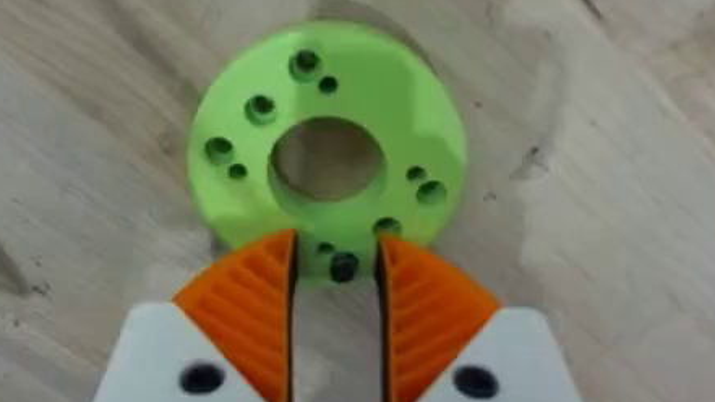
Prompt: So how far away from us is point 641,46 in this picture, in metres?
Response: Approx. 0.195 m.

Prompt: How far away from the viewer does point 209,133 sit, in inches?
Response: Approx. 7.0 in.

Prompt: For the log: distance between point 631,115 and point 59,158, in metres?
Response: Approx. 0.196 m.

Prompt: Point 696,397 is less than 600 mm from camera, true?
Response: Yes.

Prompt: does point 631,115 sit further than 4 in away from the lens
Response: Yes.

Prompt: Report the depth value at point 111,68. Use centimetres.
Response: Approx. 18.8 cm.

